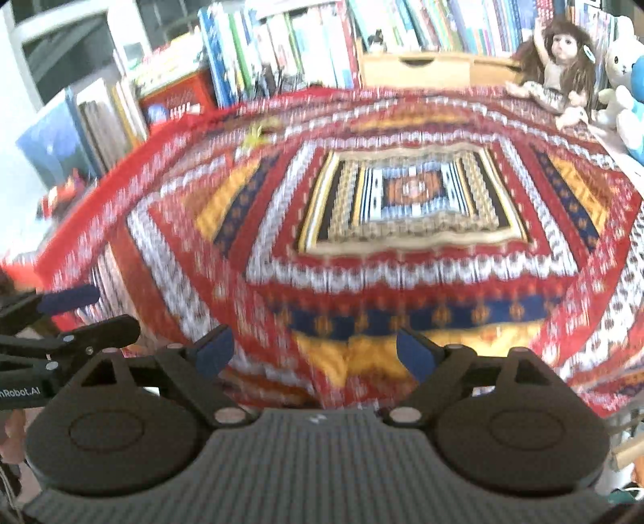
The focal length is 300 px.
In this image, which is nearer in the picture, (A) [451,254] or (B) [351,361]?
(B) [351,361]

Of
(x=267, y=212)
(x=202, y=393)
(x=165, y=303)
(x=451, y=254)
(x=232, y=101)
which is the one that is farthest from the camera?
(x=232, y=101)

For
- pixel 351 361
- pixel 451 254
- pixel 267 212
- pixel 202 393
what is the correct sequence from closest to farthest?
1. pixel 202 393
2. pixel 351 361
3. pixel 451 254
4. pixel 267 212

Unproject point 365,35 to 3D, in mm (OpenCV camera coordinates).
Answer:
(105, -497, 535)

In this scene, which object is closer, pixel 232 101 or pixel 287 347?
pixel 287 347

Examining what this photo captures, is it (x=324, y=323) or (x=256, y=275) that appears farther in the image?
(x=256, y=275)

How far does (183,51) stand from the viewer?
1.810 feet

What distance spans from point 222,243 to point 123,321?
0.167 meters

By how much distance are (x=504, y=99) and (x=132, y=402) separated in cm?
68.1

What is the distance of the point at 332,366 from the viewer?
211mm

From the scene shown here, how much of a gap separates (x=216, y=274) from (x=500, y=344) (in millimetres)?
256

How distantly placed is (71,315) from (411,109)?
639 millimetres

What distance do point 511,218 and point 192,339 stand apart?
325 mm

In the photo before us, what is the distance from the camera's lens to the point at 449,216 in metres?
0.272

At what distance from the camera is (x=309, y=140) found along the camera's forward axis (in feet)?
1.457

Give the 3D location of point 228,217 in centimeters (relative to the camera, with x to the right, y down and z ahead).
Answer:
(-10.6, -4.6, 34.1)

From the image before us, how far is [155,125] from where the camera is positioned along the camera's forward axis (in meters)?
0.688

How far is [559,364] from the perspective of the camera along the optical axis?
0.539 ft

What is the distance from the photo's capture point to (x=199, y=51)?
0.551 metres

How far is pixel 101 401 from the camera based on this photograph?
50 millimetres

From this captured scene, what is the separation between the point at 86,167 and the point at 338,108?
0.539m

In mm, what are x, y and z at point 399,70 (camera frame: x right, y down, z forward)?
(172, -397, 537)

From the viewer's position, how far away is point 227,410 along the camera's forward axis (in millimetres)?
57
